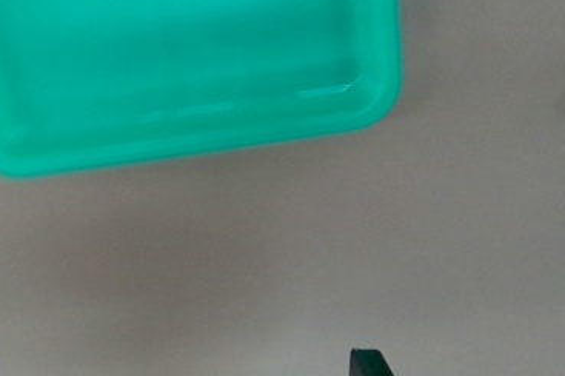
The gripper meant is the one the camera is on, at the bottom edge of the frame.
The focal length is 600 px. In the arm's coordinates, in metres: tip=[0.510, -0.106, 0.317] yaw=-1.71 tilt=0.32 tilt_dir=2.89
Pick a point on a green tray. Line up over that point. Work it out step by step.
Green tray: pixel (176, 145)
Going straight down, the gripper lands at: (213, 52)
Error right in the picture ≈ -0.029 m
Error up in the picture ≈ -0.066 m
Picture right, in the arm's axes = (cos(yaw), sin(yaw)) = (cos(-1.71), sin(-1.71)) = (-0.139, -0.990)
Picture up, in the arm's axes = (-sin(yaw), cos(yaw)) = (0.990, -0.139)
Move = error right * picture right + error up * picture up = -0.029 * (-0.139, -0.990) + (-0.066) * (0.990, -0.139) = (-0.061, 0.038) m
New position = tip + move = (0.510, -0.106) + (-0.061, 0.038) = (0.449, -0.068) m
Length of the move = sqrt((-0.061)^2 + 0.038^2) = 0.072 m
Lined up already (within 0.02 m)? 0.072 >= 0.02, so no
